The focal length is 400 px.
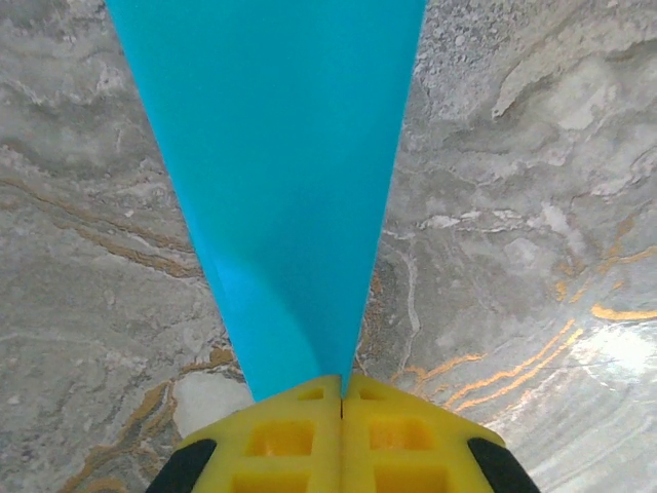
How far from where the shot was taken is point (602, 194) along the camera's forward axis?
0.11m

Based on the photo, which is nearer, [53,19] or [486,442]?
[486,442]

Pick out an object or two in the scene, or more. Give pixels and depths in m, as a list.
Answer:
- paper (277, 176): 0.106 m

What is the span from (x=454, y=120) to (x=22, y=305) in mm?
124

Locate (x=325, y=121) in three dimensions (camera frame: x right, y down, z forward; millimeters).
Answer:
(-2, -33, 106)

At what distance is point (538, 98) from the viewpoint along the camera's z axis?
0.375 feet

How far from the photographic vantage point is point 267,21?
4.27 inches

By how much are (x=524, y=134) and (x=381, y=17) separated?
0.05 meters

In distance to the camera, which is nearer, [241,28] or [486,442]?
[486,442]

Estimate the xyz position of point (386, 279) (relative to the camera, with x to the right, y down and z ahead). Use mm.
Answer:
(14, 9, 107)

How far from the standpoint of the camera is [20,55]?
0.352 ft

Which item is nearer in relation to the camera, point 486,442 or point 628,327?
point 486,442

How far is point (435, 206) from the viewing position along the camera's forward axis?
10.9cm

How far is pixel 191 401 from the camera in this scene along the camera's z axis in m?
0.10

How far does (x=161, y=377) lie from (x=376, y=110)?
9.0 cm

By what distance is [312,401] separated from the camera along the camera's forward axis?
76mm

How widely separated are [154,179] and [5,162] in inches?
1.53

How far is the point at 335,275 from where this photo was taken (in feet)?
0.34
